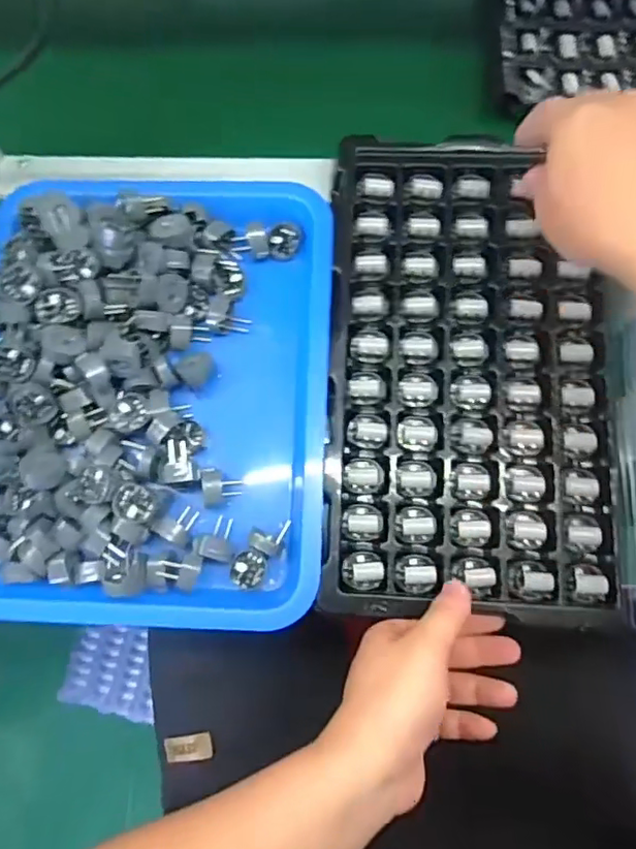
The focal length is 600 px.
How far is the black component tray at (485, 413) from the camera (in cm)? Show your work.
Opposite edges: (497, 146), (482, 610)
Real size ≈ 33.8 cm
Size in pixels = sqrt((497 - 482)^2 + (610 - 146)^2) = 464 px
Distance = focal length * real size / size in pixels = 600 * 33.8 / 464 = 43.7 cm
